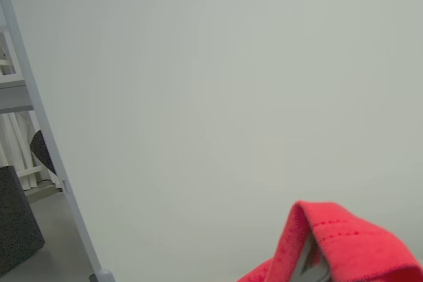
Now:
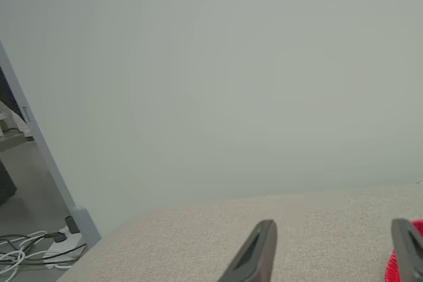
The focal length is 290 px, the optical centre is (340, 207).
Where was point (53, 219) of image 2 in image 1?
[77, 274]
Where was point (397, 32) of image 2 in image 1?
[408, 112]
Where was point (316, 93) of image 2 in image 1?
[333, 167]
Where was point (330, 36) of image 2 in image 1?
[346, 118]
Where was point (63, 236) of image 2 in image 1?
out of view
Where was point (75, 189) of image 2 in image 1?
[103, 254]
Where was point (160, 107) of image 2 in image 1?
[189, 181]
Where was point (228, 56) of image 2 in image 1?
[254, 137]
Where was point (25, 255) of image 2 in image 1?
out of view
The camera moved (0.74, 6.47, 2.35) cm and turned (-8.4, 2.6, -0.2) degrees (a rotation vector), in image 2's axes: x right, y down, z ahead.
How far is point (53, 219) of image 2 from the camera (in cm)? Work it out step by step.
Match in image 1: (77, 274)
Lens distortion: too large to triangulate
Estimated depth ≈ 122.2 cm
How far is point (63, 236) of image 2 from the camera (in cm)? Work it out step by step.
Match in image 1: out of view, so can't triangulate
Estimated depth ≈ 103.3 cm
